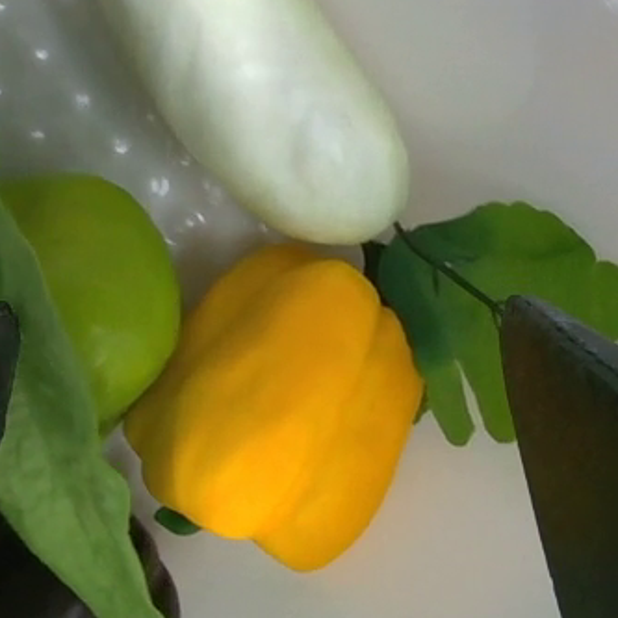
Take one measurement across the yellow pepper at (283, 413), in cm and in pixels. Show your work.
Real size ≈ 7.9 cm
Edges: (209, 531), (368, 281)
Apparent size = √((368 − 209)² + (531 − 281)²) = 296 px
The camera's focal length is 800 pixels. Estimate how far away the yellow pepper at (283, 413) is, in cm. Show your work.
Depth = focal length × real size ÷ apparent size = 800 × 7.9 ÷ 296 = 21.4 cm
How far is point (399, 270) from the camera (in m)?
0.240
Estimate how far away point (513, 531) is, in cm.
20.5
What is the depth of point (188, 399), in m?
0.218
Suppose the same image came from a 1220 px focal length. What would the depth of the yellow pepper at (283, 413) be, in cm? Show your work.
Depth = focal length × real size ÷ apparent size = 1220 × 7.9 ÷ 296 = 32.6 cm
